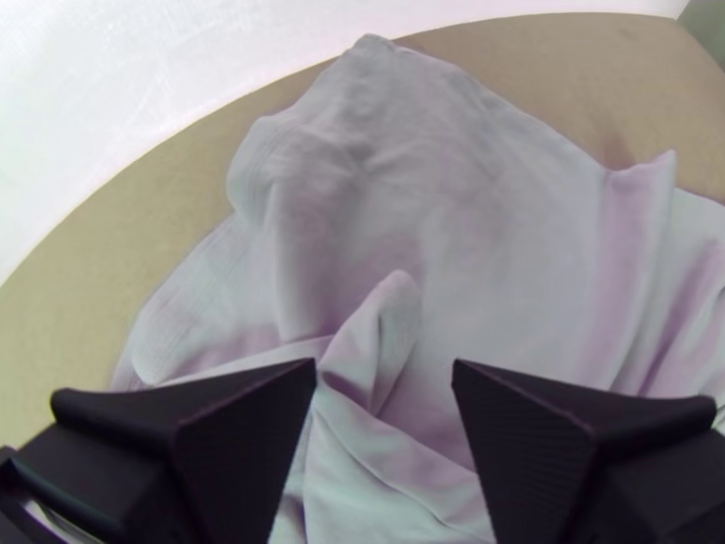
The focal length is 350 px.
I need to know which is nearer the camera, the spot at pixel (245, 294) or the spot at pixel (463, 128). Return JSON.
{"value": "spot at pixel (245, 294)"}
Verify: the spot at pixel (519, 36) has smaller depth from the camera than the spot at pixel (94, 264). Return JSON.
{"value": false}
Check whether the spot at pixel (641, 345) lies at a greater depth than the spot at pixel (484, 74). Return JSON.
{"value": false}
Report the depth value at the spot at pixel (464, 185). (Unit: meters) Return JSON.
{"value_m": 0.180}
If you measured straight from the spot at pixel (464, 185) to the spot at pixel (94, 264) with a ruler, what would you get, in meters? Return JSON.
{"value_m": 0.228}
